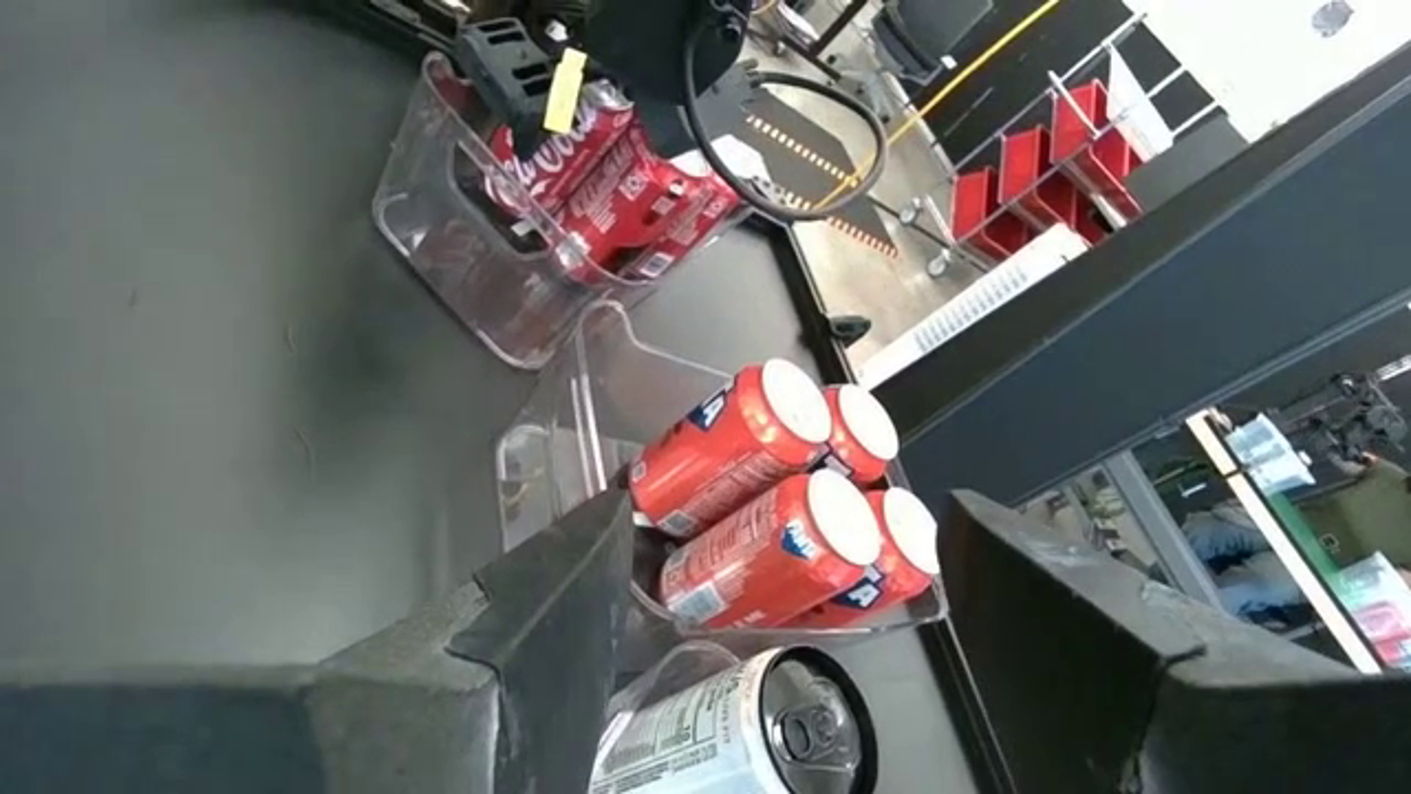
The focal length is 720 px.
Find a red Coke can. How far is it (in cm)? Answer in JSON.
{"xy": [905, 572], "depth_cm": 39.4}
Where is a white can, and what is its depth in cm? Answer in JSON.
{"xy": [761, 731], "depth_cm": 21.8}
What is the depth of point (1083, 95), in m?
3.553
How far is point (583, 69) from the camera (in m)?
0.378
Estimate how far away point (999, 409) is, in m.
1.479
